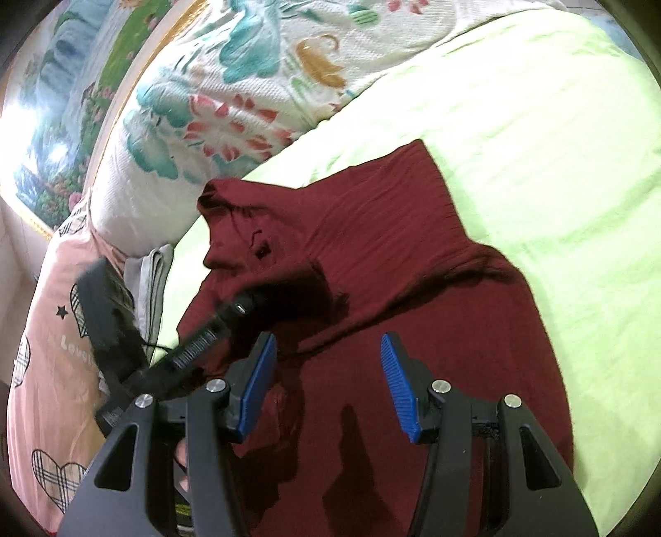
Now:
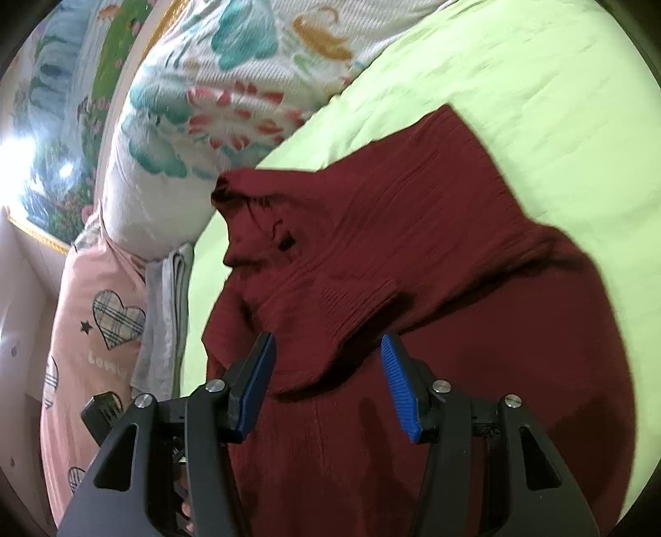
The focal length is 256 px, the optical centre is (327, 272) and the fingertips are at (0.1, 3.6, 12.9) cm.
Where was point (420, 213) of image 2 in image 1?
[381, 231]
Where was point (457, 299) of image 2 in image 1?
[402, 302]
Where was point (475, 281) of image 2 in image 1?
[417, 287]
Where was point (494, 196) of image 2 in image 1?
[443, 219]
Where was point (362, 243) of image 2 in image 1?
[330, 255]
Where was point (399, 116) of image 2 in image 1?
[377, 146]
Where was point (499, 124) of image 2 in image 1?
[461, 159]
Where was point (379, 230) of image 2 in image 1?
[345, 244]
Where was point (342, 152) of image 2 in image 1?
[322, 173]
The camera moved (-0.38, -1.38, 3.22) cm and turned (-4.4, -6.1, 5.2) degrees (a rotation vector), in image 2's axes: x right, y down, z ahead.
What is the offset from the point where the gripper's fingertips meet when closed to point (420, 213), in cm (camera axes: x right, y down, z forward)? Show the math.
Match in image 1: (381, 231)
Lens distortion: too large to triangulate
Estimated depth ≈ 18.4 cm
Right of the camera ≈ 7.2 cm
Down from the camera ≈ -4.5 cm
From the fingertips = (right, down, depth) - fingertips = (7.2, -4.5, 18.4) - (0.1, 3.6, 12.9) = (7.1, -8.1, 5.5) cm
Between the fingers? no
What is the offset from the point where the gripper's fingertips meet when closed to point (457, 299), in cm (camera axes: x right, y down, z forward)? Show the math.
Match in image 1: (402, 302)
Lens distortion: too large to triangulate
Estimated depth ≈ 14.1 cm
Right of the camera ≈ 7.9 cm
Down from the camera ≈ 1.7 cm
From the fingertips = (right, down, depth) - fingertips = (7.9, 1.7, 14.1) - (0.1, 3.6, 12.9) = (7.8, -1.9, 1.2) cm
Between the fingers? no
